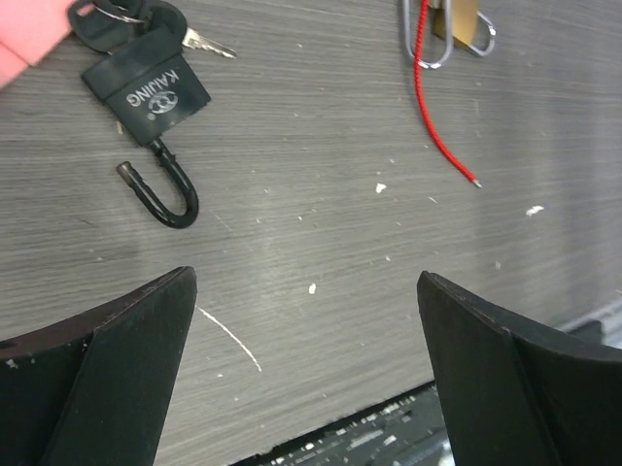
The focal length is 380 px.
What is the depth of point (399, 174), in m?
0.343
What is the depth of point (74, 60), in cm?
21.7
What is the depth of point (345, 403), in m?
0.323
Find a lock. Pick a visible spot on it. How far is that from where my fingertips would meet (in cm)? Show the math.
Where the fingertips would meet: at (305, 277), depth ≈ 14.9 cm
Lock: at (146, 82), depth ≈ 21.1 cm
Forward = object depth - fingertip depth = 21.1 - 14.9 = 6.2 cm
Right of the fingertips ≈ -9.0 cm
Down from the fingertips ≈ -10.2 cm
Distance = √(forward² + right² + down²) = √(6.2² + (-9.0)² + (-10.2)²) = 14.9 cm
